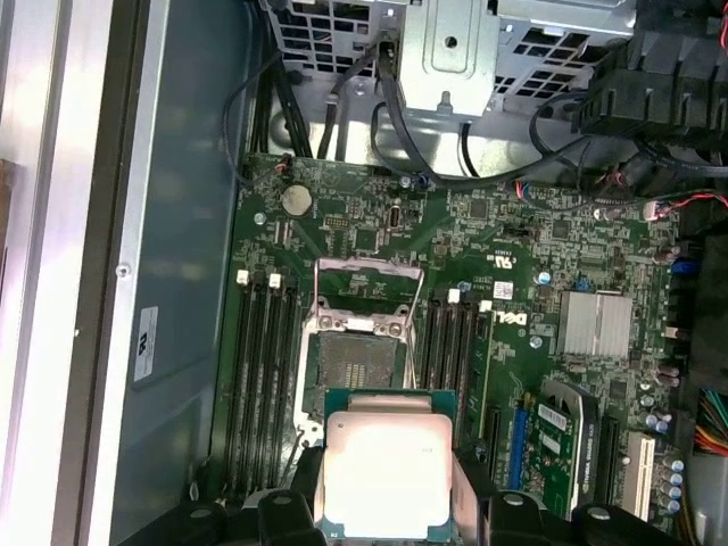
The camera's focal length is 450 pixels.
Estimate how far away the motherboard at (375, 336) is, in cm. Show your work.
Physical span ~ 30.2 cm
Edges: (222, 323), (659, 360)
Apparent span = sqrt((659 - 222)**2 + (360 - 323)**2) = 439 px
Distance from the camera = focal length * physical span / apparent span = 450 * 30.2 / 439 = 31.0 cm
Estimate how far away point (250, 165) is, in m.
0.303
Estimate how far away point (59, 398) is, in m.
0.321
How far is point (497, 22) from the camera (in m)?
0.228
